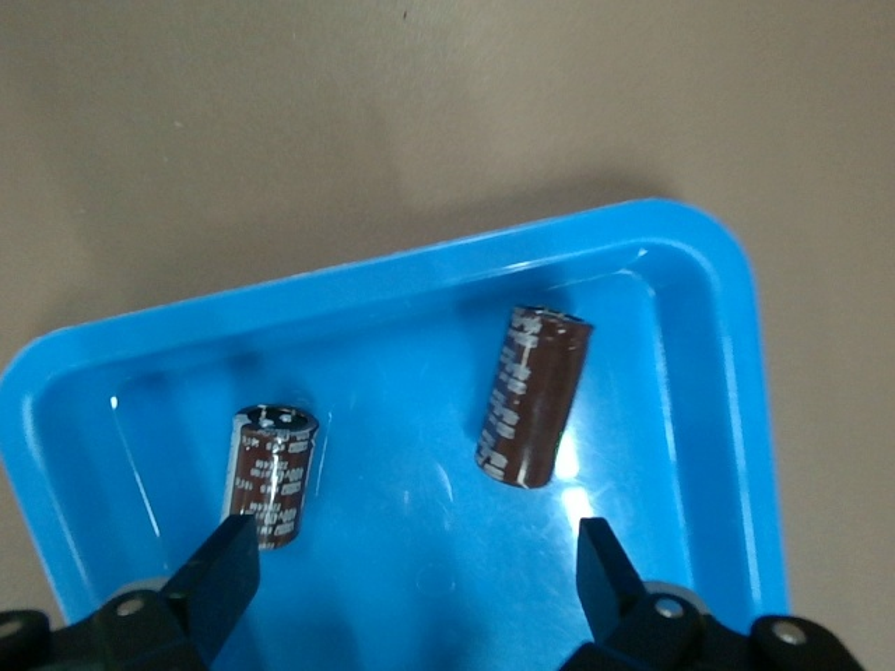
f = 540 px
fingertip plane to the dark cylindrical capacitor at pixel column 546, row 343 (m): 0.02
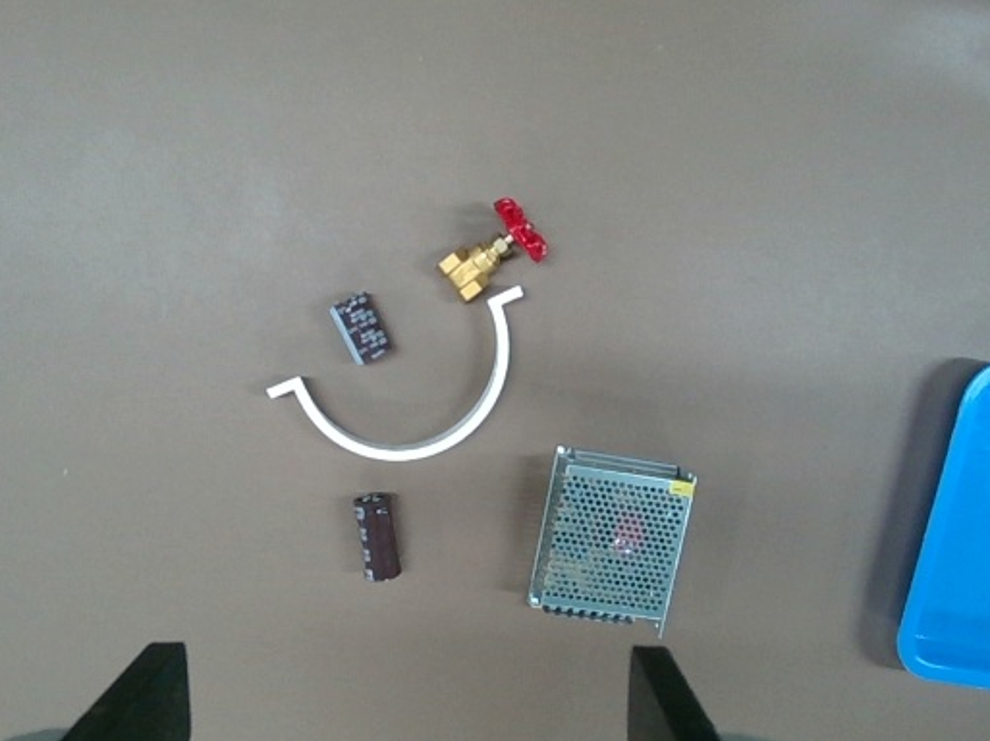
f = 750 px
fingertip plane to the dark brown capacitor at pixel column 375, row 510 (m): 0.39
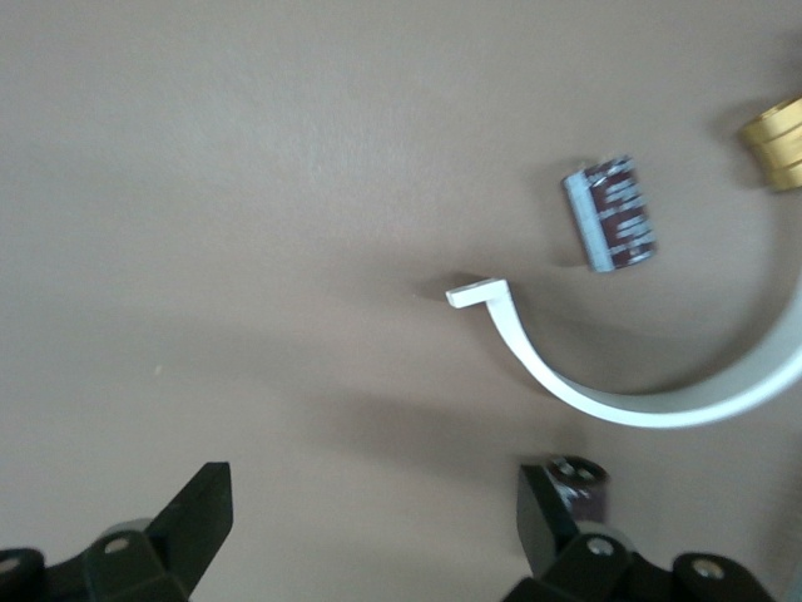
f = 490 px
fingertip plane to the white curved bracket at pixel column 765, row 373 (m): 0.06
